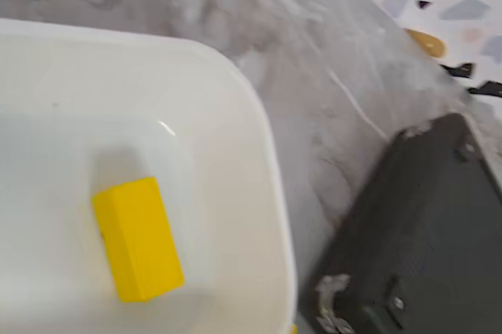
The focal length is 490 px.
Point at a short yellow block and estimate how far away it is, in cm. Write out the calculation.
Pixel: (131, 215)
Opposite edges: (106, 250), (171, 231)
Size in pixels = √((171 - 106)² + (250 - 231)²) = 68 px
Physical size ≈ 3.5 cm
Distance from the camera = focal length · physical size / size in pixels = 490 · 3.5 / 68 = 25.2 cm
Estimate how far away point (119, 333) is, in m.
0.269
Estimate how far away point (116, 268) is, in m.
0.262
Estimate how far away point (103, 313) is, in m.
0.265
